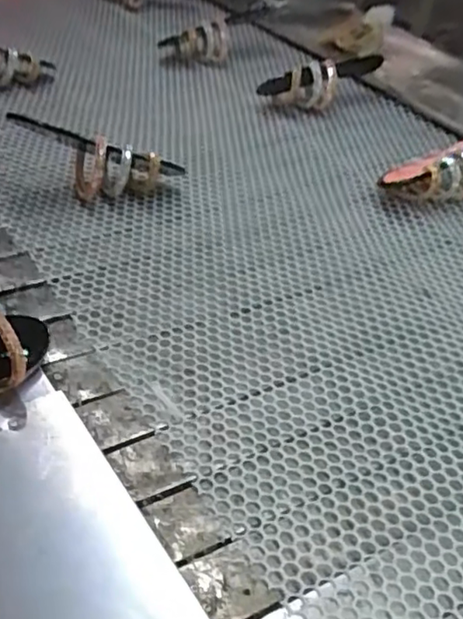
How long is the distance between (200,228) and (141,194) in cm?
10.1

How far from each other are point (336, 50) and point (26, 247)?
839 mm

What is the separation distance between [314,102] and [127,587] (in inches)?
38.15

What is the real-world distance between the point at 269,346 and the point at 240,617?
0.33 meters

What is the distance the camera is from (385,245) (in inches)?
35.40

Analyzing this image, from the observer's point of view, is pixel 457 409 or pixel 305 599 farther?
pixel 457 409

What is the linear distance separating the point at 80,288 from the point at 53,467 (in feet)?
0.94

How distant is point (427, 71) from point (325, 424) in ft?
3.14

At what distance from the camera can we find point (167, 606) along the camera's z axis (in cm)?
40.2

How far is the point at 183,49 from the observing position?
1308mm

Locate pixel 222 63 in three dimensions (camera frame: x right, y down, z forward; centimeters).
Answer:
(-3.1, -45.4, 131.6)

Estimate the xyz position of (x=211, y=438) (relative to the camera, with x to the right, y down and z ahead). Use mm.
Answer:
(-19, 124, 560)

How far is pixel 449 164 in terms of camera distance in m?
0.94

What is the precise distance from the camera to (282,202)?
0.96 metres

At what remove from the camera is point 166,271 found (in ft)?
2.60

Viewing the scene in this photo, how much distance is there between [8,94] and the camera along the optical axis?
1106mm

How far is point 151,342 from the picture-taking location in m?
0.66

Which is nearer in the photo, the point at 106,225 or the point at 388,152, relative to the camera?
the point at 106,225

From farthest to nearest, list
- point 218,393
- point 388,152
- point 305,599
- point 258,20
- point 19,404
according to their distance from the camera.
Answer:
point 258,20 → point 388,152 → point 218,393 → point 19,404 → point 305,599

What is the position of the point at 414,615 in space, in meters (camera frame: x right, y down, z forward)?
(0.142, 0.237, 0.449)

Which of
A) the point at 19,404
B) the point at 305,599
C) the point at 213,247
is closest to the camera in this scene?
the point at 305,599

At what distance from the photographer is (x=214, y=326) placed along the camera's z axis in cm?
70.8
